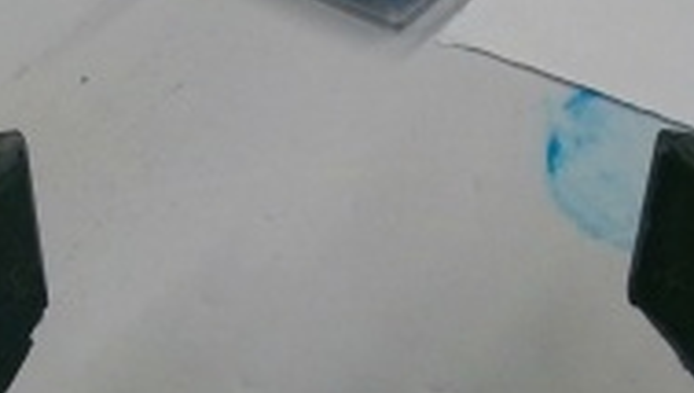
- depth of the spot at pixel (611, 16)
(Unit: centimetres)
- ~20.0 centimetres
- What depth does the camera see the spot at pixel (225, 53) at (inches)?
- ~8.5 inches
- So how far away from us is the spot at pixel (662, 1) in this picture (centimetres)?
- ~20.0 centimetres
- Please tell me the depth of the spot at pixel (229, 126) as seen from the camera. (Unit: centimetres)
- ~19.8 centimetres
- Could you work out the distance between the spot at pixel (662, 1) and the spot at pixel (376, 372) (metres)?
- ~0.118 metres
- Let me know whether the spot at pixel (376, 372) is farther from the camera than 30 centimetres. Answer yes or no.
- No
